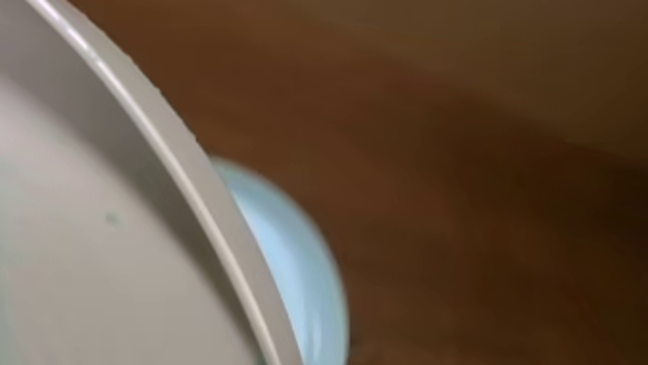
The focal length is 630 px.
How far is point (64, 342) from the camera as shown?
98 millimetres

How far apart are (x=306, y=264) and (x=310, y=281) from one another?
11 millimetres

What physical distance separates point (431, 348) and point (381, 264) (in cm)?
7.4

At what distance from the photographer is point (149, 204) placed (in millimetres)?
91

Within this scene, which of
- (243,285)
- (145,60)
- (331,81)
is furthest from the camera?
(331,81)

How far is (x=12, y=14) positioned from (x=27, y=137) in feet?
0.058

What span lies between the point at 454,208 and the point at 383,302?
144mm

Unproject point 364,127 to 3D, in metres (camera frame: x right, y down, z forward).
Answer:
(0.035, -0.046, 0.546)

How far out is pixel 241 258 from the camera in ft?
0.272

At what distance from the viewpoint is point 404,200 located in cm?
53.0

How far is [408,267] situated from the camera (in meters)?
0.494

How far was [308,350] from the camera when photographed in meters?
0.378

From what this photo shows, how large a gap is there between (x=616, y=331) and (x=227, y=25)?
47.6 centimetres

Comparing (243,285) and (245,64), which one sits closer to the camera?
(243,285)

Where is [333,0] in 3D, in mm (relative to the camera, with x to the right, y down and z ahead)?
(8, -154, 548)

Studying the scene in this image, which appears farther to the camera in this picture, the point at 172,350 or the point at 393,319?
the point at 393,319

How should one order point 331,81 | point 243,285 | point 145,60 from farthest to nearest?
point 331,81
point 145,60
point 243,285

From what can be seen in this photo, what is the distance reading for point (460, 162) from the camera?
23.75 inches

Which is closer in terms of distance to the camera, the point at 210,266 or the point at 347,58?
the point at 210,266

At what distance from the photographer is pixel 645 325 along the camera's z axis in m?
0.659

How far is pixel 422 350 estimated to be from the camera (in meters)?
0.460

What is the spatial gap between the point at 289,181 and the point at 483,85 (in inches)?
11.44

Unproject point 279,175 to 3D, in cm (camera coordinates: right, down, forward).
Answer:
(-3.3, -0.4, 46.3)
